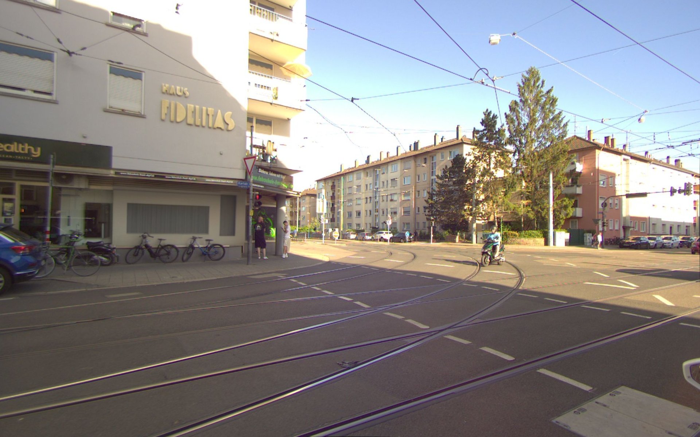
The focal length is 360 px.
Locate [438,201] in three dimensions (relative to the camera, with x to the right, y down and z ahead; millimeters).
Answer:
(14183, -3026, 59211)

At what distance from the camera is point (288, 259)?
592 inches

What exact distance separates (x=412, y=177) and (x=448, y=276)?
56187mm

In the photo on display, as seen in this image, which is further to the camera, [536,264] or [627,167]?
[627,167]

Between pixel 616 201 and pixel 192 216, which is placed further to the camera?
pixel 616 201

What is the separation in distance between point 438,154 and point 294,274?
174ft

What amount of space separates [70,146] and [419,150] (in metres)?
57.6

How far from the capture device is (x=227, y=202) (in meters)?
15.5

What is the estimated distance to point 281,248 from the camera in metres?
18.9

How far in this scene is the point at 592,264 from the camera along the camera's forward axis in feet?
47.0

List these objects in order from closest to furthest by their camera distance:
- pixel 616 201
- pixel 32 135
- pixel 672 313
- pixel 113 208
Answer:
pixel 672 313
pixel 32 135
pixel 113 208
pixel 616 201

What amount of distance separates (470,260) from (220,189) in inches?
442

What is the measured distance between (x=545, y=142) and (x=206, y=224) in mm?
37930

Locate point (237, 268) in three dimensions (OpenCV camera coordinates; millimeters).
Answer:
(-3751, 1495, 11719)

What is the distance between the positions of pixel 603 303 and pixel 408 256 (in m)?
10.7

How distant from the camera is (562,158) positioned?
39.3m

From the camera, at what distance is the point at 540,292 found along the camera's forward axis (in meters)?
7.85

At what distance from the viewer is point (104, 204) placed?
13369 mm

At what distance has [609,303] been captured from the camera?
273 inches

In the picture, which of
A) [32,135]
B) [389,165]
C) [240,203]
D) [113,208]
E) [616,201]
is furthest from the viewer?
[389,165]

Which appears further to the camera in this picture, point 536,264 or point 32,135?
point 536,264

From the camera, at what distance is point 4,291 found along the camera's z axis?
775 centimetres

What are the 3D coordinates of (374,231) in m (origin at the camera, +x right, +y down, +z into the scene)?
(3.59, 1.58, 59.39)
